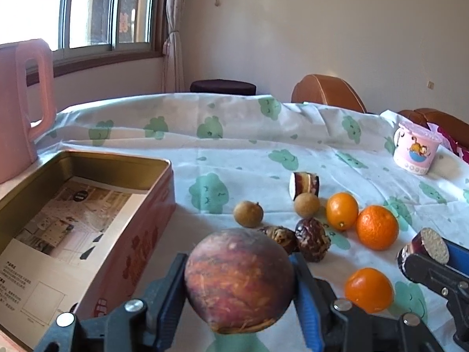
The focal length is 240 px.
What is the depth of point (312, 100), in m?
1.423
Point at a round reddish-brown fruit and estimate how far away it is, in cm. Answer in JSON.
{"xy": [240, 279], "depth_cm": 8.3}
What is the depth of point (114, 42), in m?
1.316
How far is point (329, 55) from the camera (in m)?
2.007
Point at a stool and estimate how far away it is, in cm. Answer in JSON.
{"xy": [230, 87], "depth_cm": 188.0}
